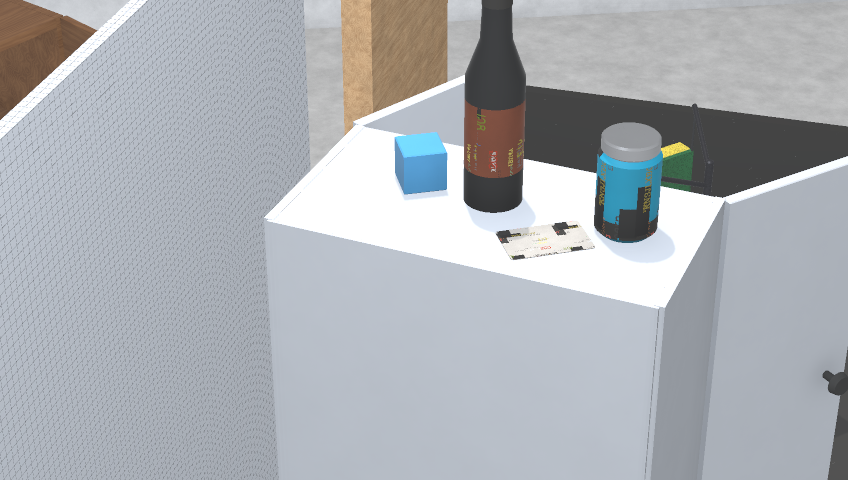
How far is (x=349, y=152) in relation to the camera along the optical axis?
1855 millimetres

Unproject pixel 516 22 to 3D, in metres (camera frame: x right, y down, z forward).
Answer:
(0.282, -0.663, 5.315)

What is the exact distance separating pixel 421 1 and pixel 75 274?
5.291 feet

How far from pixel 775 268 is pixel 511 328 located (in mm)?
339

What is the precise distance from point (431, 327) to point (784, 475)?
551 mm

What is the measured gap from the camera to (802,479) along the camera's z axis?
2053 mm

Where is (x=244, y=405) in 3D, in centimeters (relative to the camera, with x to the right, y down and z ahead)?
(-27.2, 25.1, 264.7)

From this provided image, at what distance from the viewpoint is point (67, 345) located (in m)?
2.015

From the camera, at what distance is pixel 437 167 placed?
1769mm

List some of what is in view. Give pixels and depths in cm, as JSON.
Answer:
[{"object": "card", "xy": [544, 240], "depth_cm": 170.0}, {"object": "block", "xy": [420, 163], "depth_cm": 176.2}]

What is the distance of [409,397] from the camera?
1.773m

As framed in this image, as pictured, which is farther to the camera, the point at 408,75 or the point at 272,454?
the point at 408,75

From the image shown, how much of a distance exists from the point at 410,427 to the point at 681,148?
74.9 centimetres

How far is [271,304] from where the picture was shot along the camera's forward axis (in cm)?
179.1

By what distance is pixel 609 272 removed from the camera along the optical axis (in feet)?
5.419

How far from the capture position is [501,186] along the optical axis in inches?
68.19

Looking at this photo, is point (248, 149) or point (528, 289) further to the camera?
point (248, 149)

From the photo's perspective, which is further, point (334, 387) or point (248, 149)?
point (248, 149)
